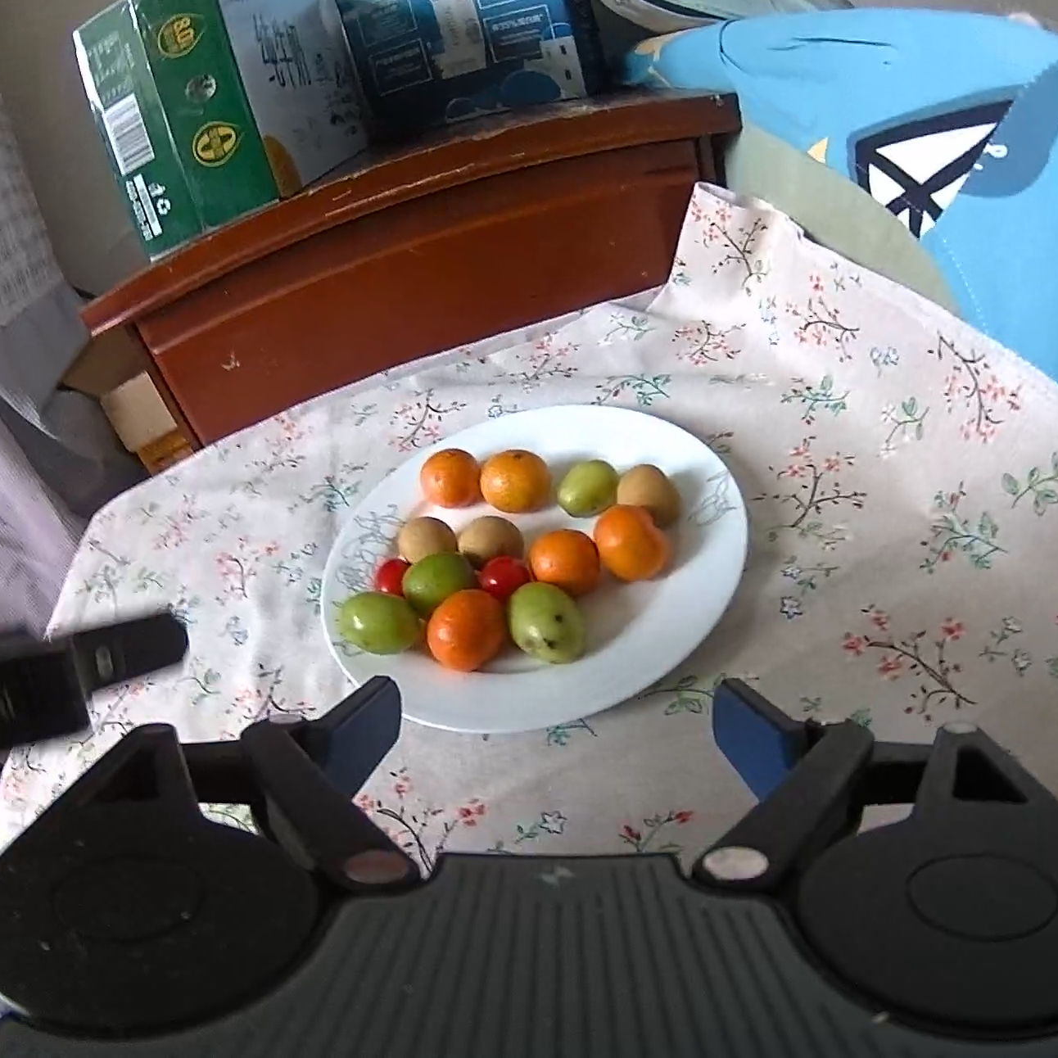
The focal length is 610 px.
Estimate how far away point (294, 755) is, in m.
0.079
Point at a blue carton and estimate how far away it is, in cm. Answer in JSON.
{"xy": [433, 57], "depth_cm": 45.2}
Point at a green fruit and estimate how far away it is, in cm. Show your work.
Position in the image: (547, 627)
Edge pixels: (546, 583), (546, 661)
Size in pixels = 661 - 583 = 78 px
Actual size ≈ 3.1 cm
Distance from the camera = focal length * actual size / size in pixels = 610 * 3.1 / 78 = 24.2 cm
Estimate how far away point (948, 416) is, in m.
0.241
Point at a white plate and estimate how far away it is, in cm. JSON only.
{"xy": [643, 627], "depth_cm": 24.1}
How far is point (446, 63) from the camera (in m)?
0.456
